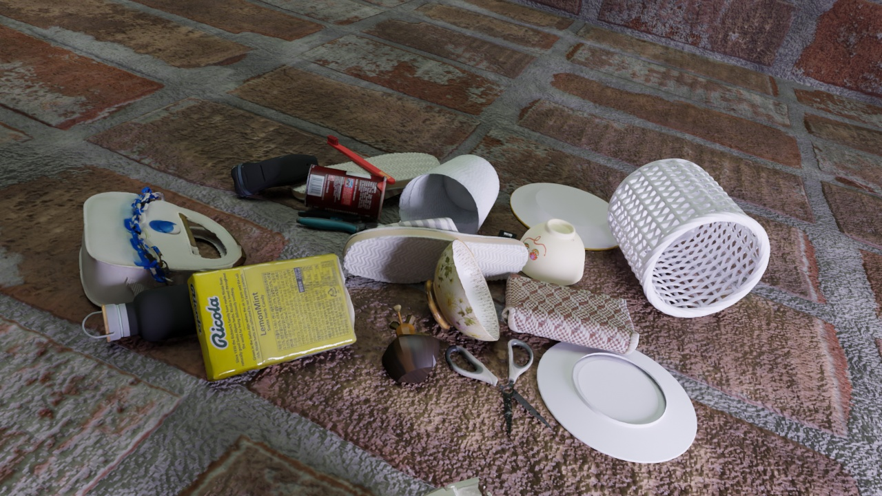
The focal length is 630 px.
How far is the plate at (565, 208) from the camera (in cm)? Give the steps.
Edge pixels: (509, 203), (617, 243)
Real span parallel to the image plane ≈ 21.5 cm
Span in pixels = √((617 − 509)² + (243 − 203)²) = 115 px
Distance from the camera = focal length × real span ÷ span in pixels = 630 × 21.5 ÷ 115 = 117.8 cm
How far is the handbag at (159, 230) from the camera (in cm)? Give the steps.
Edge pixels: (79, 252), (243, 252)
Real span parallel to the image plane ≈ 21.7 cm
Span in pixels = 243 − 79 = 164 px
Distance from the camera = focal length × real span ÷ span in pixels = 630 × 21.7 ÷ 164 = 83.4 cm
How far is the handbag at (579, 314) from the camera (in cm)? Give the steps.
Edge pixels: (504, 308), (639, 336)
Real span parallel to the image plane ≈ 19.6 cm
Span in pixels = √((639 − 504)² + (336 − 308)²) = 138 px
Distance from the camera = focal length × real span ÷ span in pixels = 630 × 19.6 ÷ 138 = 89.5 cm
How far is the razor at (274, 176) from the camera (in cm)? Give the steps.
Edge pixels: (233, 183), (317, 162)
Real span parallel to the image plane ≈ 14.3 cm
Span in pixels = √((317 − 233)² + (183 − 162)²) = 87 px
Distance from the camera = focal length × real span ÷ span in pixels = 630 × 14.3 ÷ 87 = 103.6 cm
